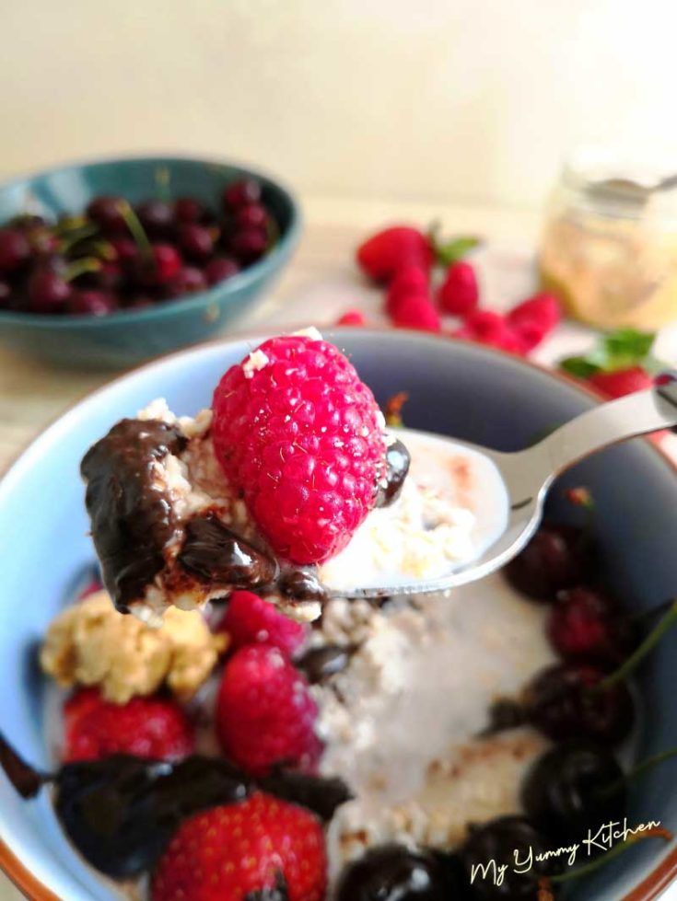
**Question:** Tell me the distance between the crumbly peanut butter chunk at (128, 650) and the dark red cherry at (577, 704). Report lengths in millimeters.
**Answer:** 70 mm

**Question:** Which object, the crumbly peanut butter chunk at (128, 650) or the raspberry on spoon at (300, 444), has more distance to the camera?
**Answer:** The crumbly peanut butter chunk is further away.

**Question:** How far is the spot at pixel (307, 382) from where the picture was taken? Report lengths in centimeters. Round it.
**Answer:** I'd say 14 cm.

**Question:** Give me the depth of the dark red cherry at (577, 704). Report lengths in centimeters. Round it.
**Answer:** Depth: 17 cm.

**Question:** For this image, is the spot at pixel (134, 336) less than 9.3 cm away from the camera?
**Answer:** No.

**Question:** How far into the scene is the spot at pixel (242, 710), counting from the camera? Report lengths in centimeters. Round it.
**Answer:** 17 cm, roughly.

